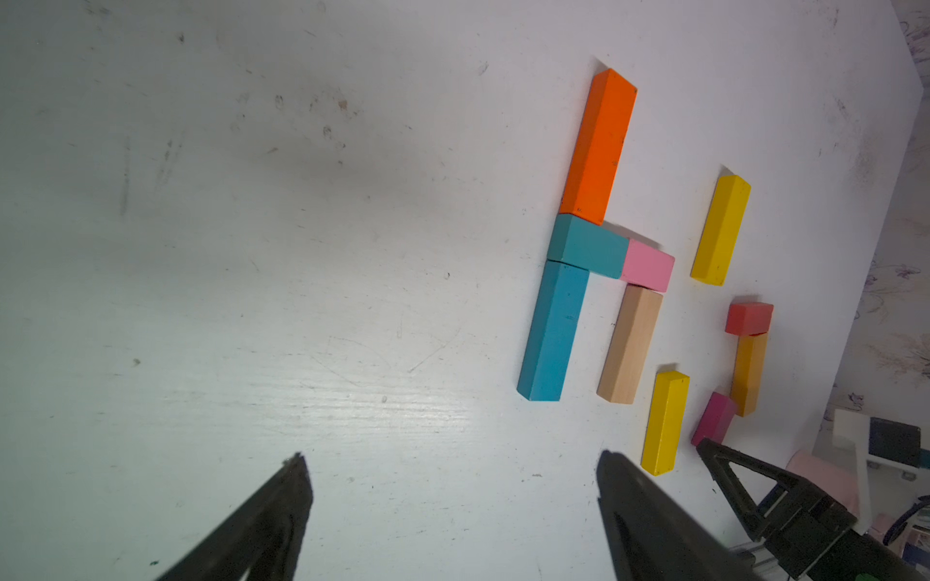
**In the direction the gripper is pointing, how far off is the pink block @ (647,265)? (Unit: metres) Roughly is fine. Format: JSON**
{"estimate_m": 0.17}

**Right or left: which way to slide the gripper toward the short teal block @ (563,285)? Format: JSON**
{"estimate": "right"}

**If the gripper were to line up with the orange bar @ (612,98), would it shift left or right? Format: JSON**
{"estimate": "right"}

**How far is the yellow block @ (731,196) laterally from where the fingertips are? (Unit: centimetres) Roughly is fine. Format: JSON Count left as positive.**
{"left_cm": -24}

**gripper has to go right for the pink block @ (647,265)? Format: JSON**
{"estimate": true}

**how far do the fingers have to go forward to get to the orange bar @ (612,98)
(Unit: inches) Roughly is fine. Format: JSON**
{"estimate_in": 7}

